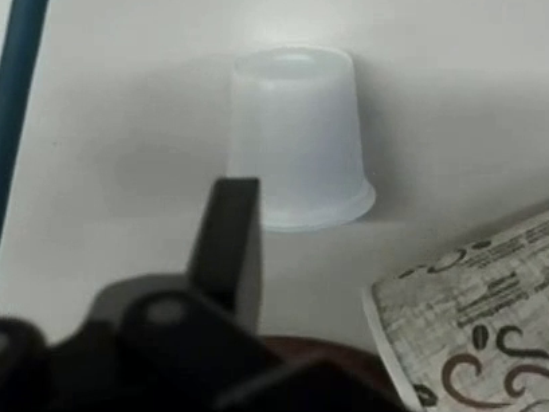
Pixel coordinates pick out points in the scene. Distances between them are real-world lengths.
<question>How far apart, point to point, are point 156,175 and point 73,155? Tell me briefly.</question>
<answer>The straight-line distance between point 156,175 and point 73,155 is 28 mm.</answer>
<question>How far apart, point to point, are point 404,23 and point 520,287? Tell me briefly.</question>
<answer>The straight-line distance between point 404,23 and point 520,287 is 90 mm.</answer>
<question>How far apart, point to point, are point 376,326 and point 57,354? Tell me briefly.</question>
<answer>The straight-line distance between point 376,326 and point 57,354 is 212 mm.</answer>
